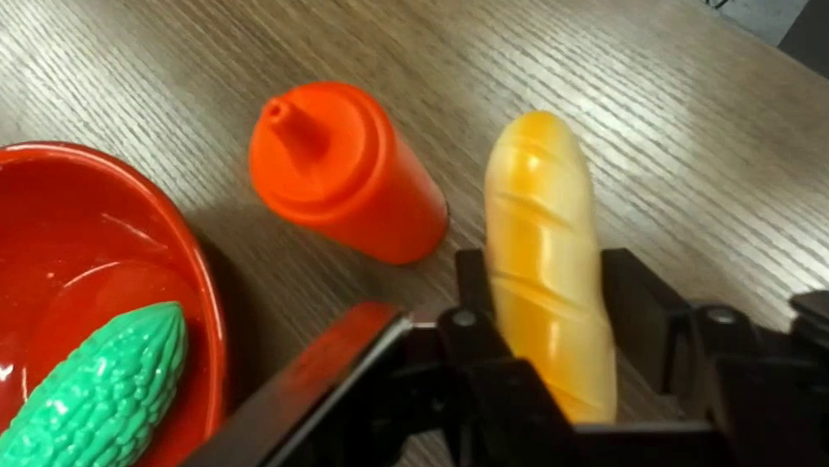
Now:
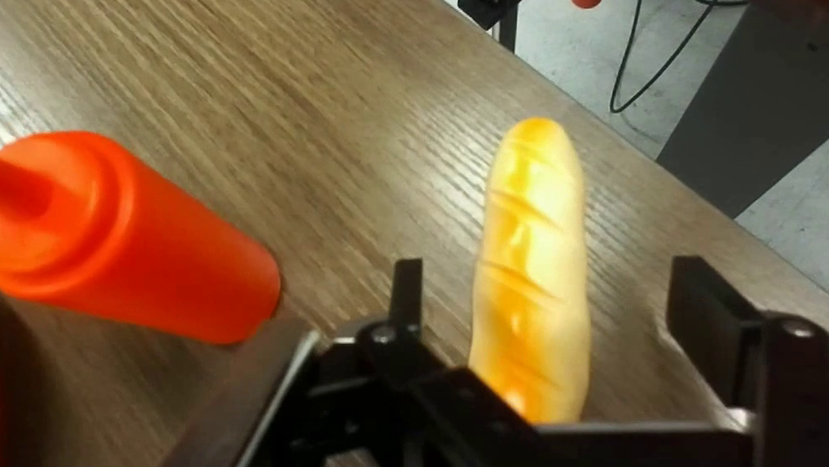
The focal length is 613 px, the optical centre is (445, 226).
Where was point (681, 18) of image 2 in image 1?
out of view
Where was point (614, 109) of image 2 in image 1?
[712, 6]
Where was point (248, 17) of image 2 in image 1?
out of view
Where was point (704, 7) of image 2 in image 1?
out of view
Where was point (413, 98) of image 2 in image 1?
[554, 24]
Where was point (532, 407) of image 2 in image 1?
hidden
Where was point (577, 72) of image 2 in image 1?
out of view
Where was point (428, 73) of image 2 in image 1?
out of view
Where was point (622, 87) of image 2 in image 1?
out of view
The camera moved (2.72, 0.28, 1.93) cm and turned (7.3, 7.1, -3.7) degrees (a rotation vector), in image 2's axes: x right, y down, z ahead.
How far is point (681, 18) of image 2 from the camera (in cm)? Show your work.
Match in image 1: out of view, so can't triangulate
Estimated depth ≈ 101.4 cm
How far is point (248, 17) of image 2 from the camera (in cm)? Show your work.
Match in image 1: out of view, so can't triangulate
Estimated depth ≈ 24.0 cm
